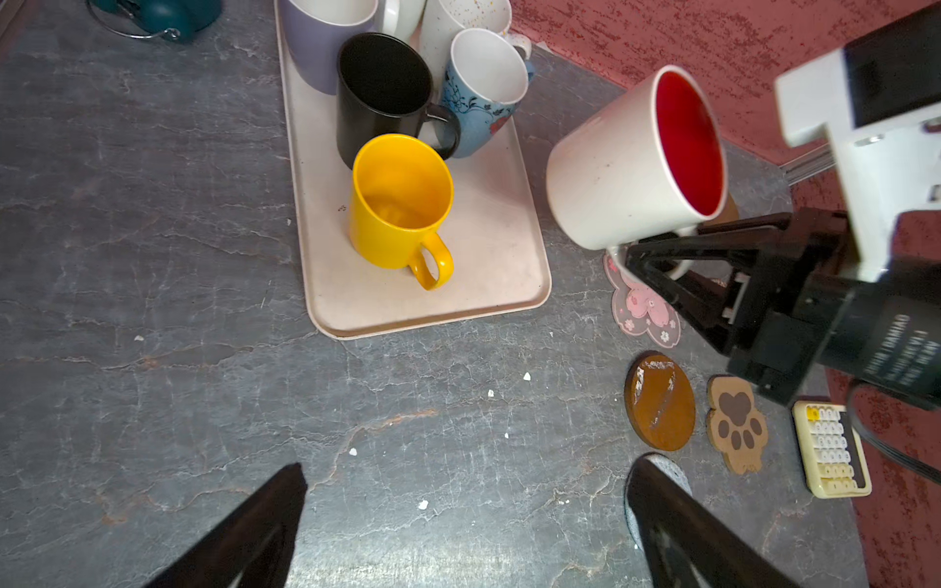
Query: From the tips of the fingers, how far is it to the pink flower coaster at (646, 310)?
Result: 17.5 inches.
